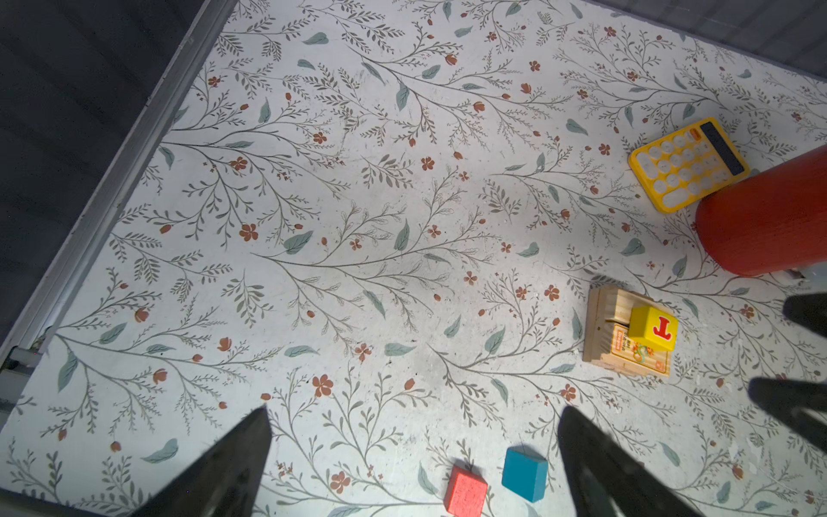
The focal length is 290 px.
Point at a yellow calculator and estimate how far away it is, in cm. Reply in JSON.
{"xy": [689, 163], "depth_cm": 37.0}
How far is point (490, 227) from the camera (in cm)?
33.4
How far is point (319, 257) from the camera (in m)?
0.304
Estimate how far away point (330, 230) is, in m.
0.312
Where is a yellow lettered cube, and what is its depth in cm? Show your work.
Position in the image: (653, 328)
Edges: (650, 347), (656, 308)
Apparent span = √((656 − 650)² + (347 − 308)²) = 39 px
Physical span ≈ 3.4 cm
Distance from the camera = focal length × physical span ÷ apparent span = 290 × 3.4 ÷ 39 = 25.3 cm
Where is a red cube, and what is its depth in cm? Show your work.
Position in the image: (465, 490)
Edges: (447, 489), (484, 499)
Apparent span = √((484 − 447)² + (499 − 489)²) = 38 px
Physical span ≈ 3.4 cm
Distance from the camera = focal length × physical span ÷ apparent span = 290 × 3.4 ÷ 38 = 25.9 cm
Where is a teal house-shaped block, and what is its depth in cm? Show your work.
Position in the image: (524, 473)
Edges: (503, 469), (546, 477)
Apparent span = √((546 − 503)² + (477 − 469)²) = 44 px
Physical span ≈ 3.8 cm
Distance from the camera = focal length × physical span ÷ apparent span = 290 × 3.8 ÷ 44 = 25.0 cm
